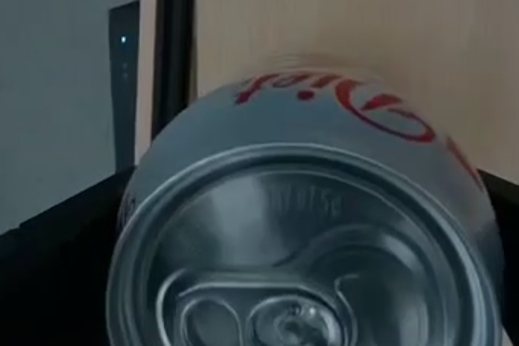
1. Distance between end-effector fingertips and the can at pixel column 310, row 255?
3.5 cm.
